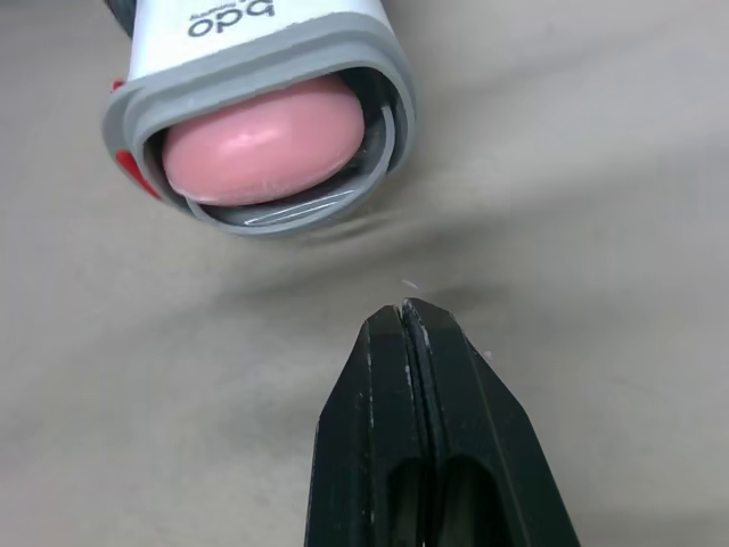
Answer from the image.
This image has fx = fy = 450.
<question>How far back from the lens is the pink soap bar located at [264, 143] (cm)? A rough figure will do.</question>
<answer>10</answer>
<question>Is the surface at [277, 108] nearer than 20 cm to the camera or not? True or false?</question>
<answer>true</answer>
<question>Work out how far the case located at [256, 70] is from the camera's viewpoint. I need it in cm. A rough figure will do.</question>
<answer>10</answer>
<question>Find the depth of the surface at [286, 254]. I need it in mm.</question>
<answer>135</answer>
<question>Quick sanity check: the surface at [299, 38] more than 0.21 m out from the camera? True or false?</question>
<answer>false</answer>
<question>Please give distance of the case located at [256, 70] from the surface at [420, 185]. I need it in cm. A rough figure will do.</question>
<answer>6</answer>
